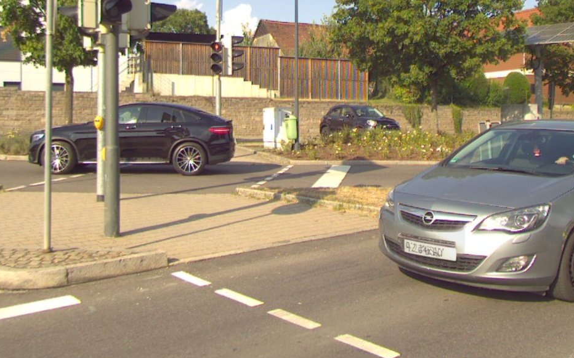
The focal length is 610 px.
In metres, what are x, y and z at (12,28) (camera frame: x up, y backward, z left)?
(4.67, -19.25, 8.86)

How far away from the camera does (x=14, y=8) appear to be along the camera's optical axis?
1788 cm

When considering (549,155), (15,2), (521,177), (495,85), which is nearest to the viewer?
(521,177)

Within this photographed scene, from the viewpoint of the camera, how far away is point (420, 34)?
19329mm

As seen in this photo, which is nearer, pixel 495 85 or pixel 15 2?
pixel 15 2

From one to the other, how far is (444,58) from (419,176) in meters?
17.0

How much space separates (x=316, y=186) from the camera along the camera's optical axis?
1061 centimetres

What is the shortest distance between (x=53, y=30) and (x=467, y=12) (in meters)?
16.8

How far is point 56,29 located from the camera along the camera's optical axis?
5924mm

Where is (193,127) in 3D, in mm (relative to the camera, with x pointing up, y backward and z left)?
(1105, -13432, 2059)

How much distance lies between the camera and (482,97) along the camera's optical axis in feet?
138

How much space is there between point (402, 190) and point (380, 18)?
56.0 ft

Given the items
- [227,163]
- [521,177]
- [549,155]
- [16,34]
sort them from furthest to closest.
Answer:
1. [16,34]
2. [227,163]
3. [549,155]
4. [521,177]

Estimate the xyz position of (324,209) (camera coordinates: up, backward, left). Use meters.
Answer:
(-0.42, -9.21, -0.56)

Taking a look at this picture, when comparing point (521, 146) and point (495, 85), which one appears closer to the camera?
point (521, 146)

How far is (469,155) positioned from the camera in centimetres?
654

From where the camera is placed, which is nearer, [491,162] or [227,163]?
[491,162]

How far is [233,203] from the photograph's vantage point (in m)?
9.53

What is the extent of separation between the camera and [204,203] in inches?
372

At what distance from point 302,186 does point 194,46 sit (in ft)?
84.9

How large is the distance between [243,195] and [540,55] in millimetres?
18003

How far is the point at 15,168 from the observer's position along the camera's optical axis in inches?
557

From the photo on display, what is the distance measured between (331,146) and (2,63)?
21.5 metres
